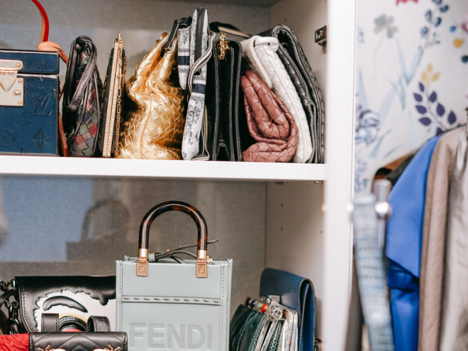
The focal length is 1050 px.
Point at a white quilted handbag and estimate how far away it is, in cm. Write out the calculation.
Position in the image: (279, 86)
Edges: (255, 35), (312, 154)
Apparent size = sqrt((312 - 255)**2 + (154 - 35)**2) = 132 px
True size ~ 18.8 cm
Depth = focal length * true size / apparent size = 1050 * 18.8 / 132 = 149.5 cm
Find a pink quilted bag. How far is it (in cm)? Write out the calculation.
Position in the image: (267, 123)
Edges: (250, 70), (279, 161)
Apparent size = sqrt((279 - 250)**2 + (161 - 70)**2) = 96 px
True size ~ 13.7 cm
Depth = focal length * true size / apparent size = 1050 * 13.7 / 96 = 149.8 cm
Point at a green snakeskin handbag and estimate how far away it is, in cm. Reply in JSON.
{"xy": [252, 349], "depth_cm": 151.7}
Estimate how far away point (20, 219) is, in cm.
174.7
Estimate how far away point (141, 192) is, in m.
1.78
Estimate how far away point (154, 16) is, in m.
1.76
